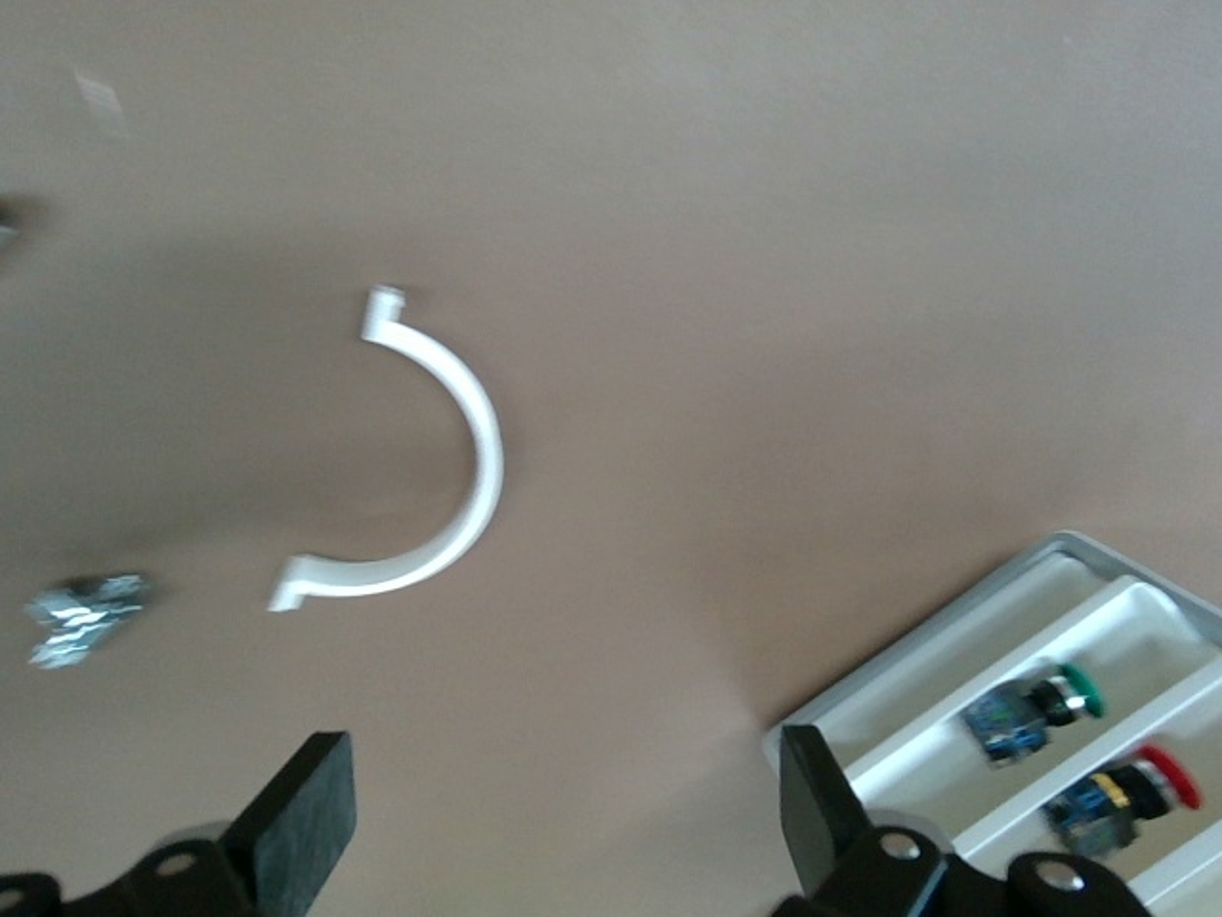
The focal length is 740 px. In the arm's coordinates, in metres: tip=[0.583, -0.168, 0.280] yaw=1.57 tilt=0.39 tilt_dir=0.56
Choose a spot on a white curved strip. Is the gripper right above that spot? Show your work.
White curved strip: at (312, 574)
Where the gripper would land: (491, 381)
Gap right in the image ≈ -0.113 m
Gap up in the image ≈ -0.103 m
Image right, in the arm's axes = (cos(yaw), sin(yaw)) = (cos(1.57), sin(1.57)) = (0.001, 1.000)
Image up, in the arm's axes = (-sin(yaw), cos(yaw)) = (-1.000, 0.001)
Move = gap right × image right + gap up × image up = -0.113 × (0.001, 1.000) + (-0.103) × (-1.000, 0.001) = (0.103, -0.113) m
New position = tip + move = (0.583, -0.168) + (0.103, -0.113) = (0.686, -0.281) m
Length of the move = √(0.103² + (-0.113)²) = 0.153 m
Lined up (within 0.02 m)? 0.153 ≥ 0.02, so no
